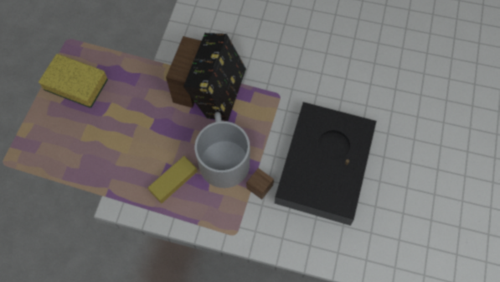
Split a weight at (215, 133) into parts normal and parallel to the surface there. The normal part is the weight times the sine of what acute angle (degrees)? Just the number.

0

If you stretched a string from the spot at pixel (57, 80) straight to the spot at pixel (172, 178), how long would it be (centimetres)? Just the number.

29

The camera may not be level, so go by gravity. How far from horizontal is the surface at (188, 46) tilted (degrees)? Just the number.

0

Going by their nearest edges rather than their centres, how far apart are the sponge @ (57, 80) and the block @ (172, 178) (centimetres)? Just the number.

20

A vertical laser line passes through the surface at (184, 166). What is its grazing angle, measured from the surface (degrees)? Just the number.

90

